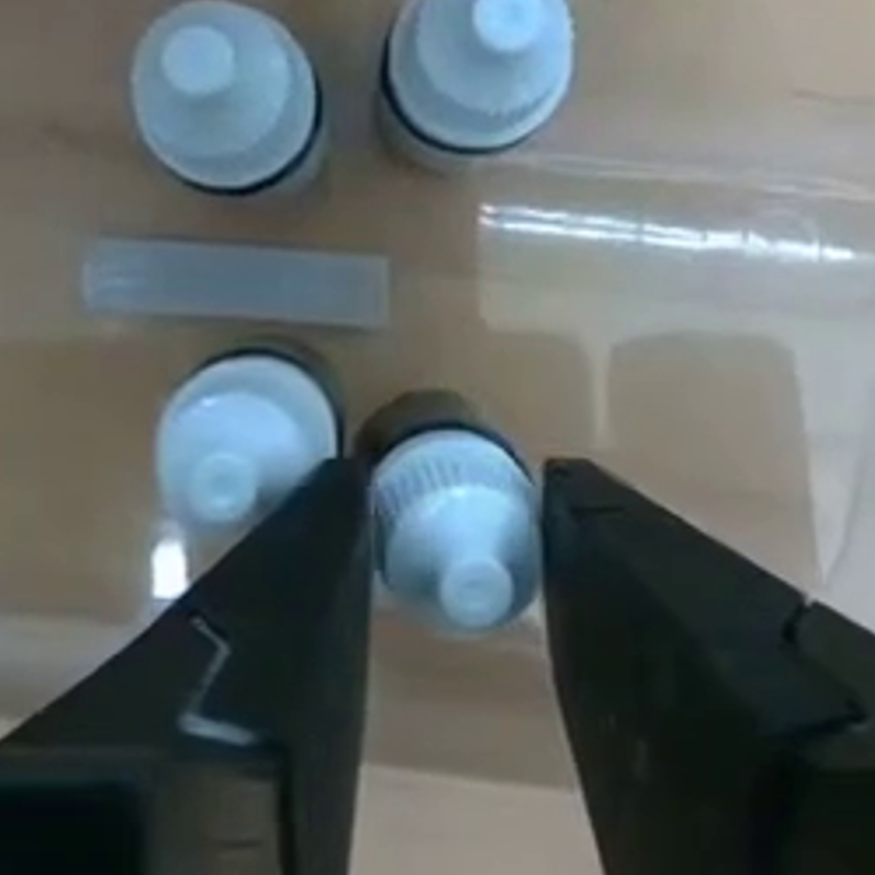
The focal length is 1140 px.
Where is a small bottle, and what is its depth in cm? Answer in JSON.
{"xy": [229, 124], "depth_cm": 10.4}
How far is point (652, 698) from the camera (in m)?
0.08
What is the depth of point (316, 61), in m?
0.15
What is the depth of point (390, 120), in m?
0.14
